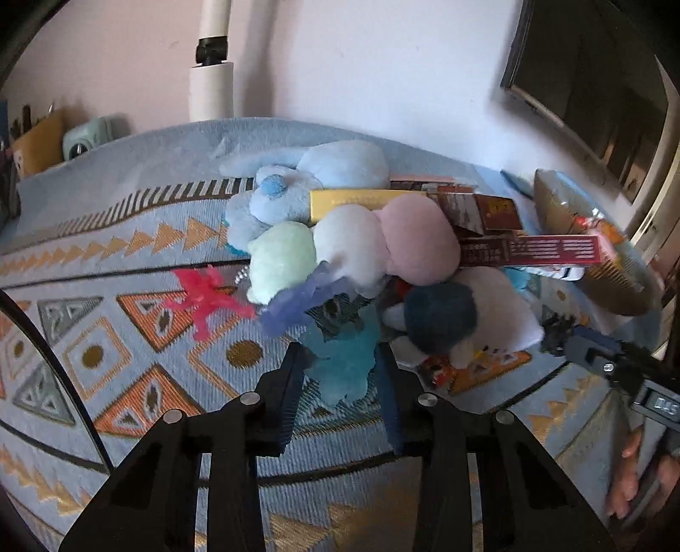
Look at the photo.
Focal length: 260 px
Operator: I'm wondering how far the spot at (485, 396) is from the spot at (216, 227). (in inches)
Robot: approx. 8.2 in
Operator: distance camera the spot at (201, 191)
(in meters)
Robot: approx. 0.179 m
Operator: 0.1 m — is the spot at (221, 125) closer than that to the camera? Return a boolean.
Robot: false
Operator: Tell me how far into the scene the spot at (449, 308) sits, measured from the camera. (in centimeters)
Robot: approx. 11.0 cm
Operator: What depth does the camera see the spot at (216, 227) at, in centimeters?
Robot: approx. 17.1 cm
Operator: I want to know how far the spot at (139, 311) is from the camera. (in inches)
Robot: approx. 4.8 in
